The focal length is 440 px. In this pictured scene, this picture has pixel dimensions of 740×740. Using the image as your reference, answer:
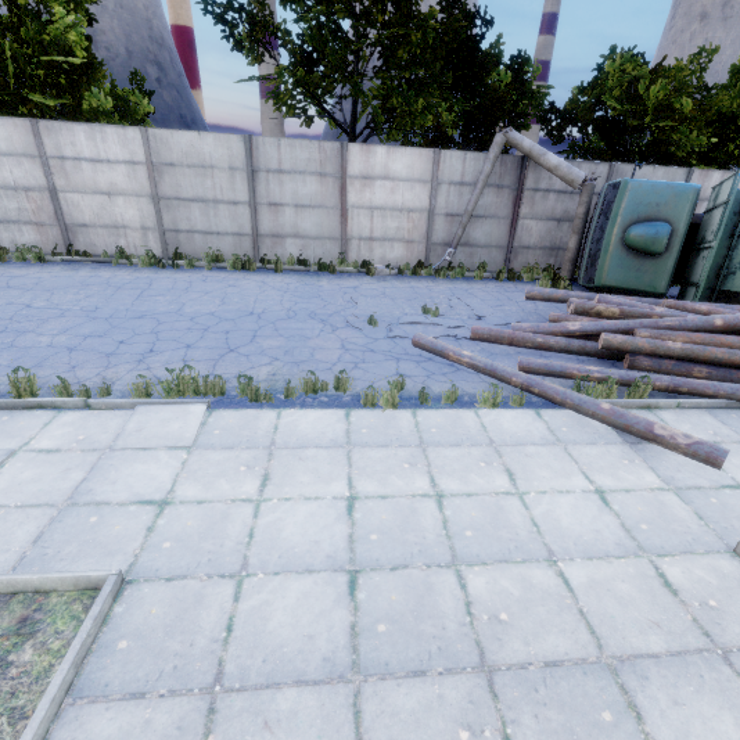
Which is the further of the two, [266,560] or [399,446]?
[399,446]

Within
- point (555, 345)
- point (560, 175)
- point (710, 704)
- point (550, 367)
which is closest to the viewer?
point (710, 704)

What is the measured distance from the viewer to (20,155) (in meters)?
13.9

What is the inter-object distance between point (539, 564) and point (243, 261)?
43.5 ft

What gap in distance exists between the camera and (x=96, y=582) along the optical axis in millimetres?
3819

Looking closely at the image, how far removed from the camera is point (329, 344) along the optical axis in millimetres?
9159

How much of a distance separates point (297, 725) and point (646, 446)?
564cm

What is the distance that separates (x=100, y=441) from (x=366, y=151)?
1199 centimetres

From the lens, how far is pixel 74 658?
3174 mm

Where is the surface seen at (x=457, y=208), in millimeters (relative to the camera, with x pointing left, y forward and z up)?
(-3008, 15098, 5367)

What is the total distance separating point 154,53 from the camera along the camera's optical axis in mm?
79019

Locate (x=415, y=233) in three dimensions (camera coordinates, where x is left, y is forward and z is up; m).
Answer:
(-1.60, 15.40, 4.61)

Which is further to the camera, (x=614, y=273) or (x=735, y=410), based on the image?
(x=614, y=273)

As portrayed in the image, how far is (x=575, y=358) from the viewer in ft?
29.5

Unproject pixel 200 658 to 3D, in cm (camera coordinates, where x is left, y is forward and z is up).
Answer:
(127, 331, -219)

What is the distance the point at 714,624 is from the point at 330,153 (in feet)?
48.1

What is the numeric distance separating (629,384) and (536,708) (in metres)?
6.11

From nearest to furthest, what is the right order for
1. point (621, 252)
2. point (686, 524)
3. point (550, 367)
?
point (686, 524) → point (550, 367) → point (621, 252)

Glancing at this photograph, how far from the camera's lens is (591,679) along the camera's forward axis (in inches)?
124

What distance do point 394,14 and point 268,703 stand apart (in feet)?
58.5

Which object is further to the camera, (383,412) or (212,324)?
(212,324)

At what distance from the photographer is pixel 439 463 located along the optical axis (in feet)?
18.4

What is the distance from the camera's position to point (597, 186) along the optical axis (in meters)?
14.8
